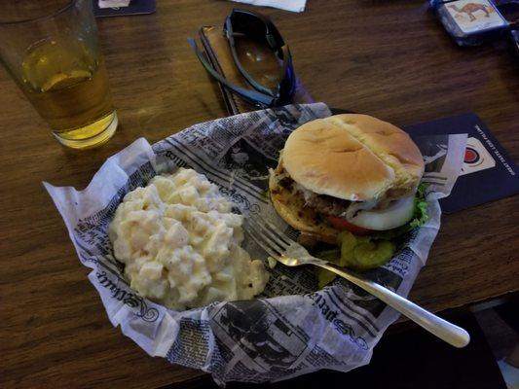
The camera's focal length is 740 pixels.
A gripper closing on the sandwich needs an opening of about 115 mm.
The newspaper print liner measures 243 mm across.
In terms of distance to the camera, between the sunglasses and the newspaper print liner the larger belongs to the sunglasses.
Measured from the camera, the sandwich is 544 mm away.
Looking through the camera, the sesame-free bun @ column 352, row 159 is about 555 mm away.
